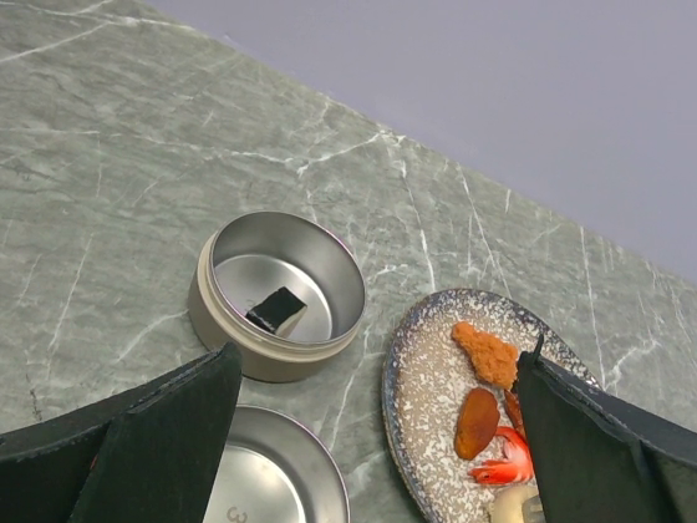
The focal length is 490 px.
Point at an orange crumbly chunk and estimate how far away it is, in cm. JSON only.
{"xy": [493, 358], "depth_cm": 41.9}
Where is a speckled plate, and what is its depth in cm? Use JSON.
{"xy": [427, 380], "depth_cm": 39.9}
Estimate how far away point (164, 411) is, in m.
0.10
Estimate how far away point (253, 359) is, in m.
0.30
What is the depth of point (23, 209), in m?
0.31
